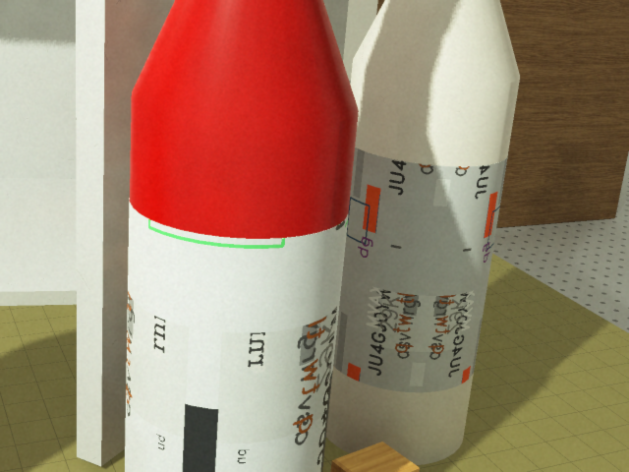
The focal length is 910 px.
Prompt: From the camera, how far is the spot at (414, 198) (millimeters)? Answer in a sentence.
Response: Seen from the camera, the spot at (414, 198) lies at a depth of 397 millimetres.

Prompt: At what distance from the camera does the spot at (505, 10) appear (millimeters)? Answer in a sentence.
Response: The camera's distance to the spot at (505, 10) comes out to 2798 millimetres.

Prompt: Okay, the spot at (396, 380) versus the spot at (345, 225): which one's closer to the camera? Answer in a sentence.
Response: Between the spot at (396, 380) and the spot at (345, 225), the lens is nearest to the spot at (345, 225).

